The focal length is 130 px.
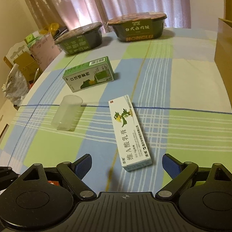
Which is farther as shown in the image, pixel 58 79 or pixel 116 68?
pixel 58 79

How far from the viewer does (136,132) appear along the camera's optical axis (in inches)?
7.36

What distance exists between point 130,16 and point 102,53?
17.9 cm

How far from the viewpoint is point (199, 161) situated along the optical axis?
0.157 meters

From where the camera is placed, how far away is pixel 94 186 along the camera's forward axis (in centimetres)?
18.1

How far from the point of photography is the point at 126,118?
207mm

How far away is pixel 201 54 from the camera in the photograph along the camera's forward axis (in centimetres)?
29.8

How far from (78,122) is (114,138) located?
0.091 m

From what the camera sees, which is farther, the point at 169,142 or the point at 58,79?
the point at 58,79

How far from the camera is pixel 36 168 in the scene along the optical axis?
0.075 meters

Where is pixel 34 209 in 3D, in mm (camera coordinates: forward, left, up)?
(39, 37, -39)

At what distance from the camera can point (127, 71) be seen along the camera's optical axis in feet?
1.055

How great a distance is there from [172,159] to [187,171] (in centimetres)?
3.0

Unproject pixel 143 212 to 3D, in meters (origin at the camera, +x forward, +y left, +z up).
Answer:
(0.043, -0.010, -0.039)

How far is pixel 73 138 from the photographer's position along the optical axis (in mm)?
245

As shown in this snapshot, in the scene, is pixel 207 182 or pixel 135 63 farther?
pixel 135 63

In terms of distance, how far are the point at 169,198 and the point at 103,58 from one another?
296mm
